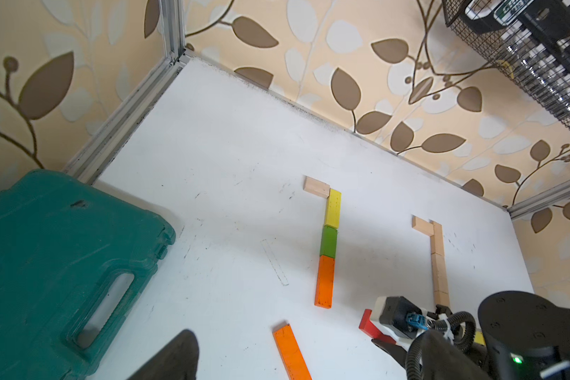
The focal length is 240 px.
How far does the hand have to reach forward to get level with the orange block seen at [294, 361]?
170 mm.
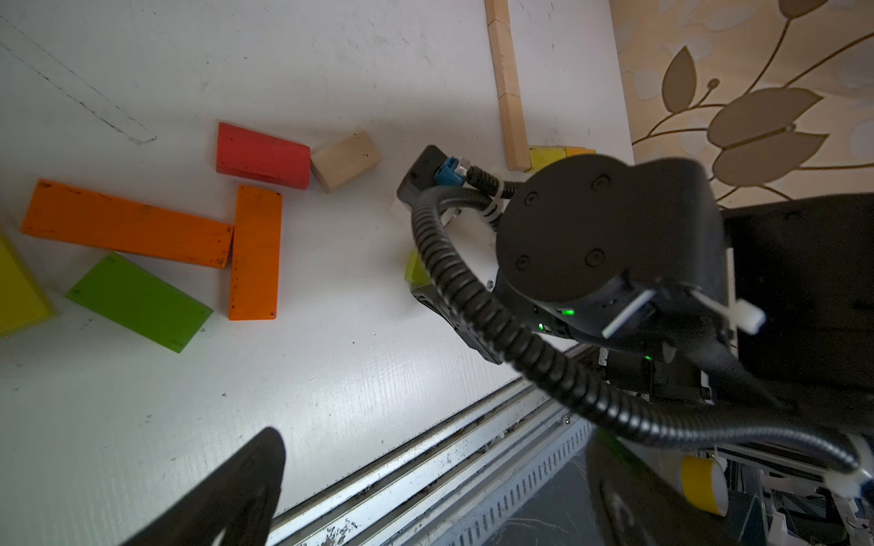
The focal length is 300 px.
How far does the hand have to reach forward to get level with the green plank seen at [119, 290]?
88 mm.
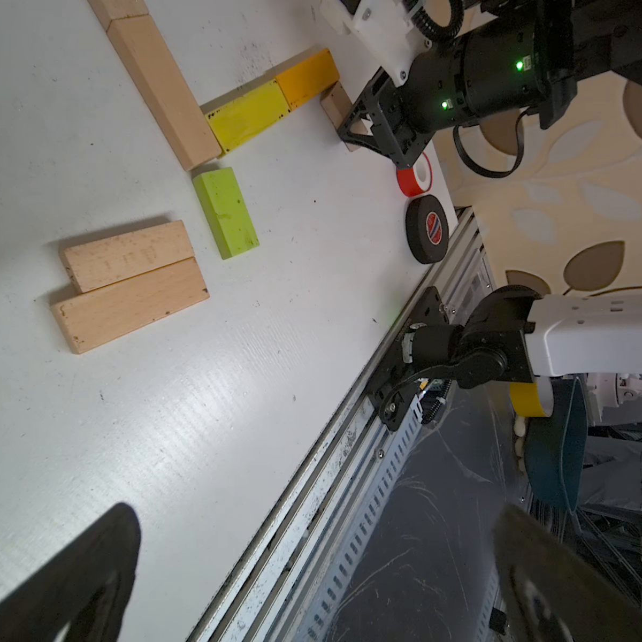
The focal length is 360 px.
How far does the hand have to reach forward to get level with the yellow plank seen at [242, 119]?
261 mm.
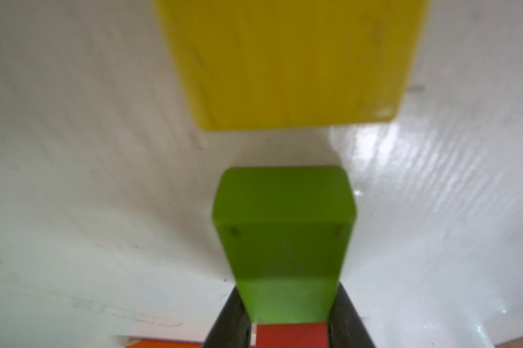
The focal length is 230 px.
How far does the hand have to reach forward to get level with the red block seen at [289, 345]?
6 mm.
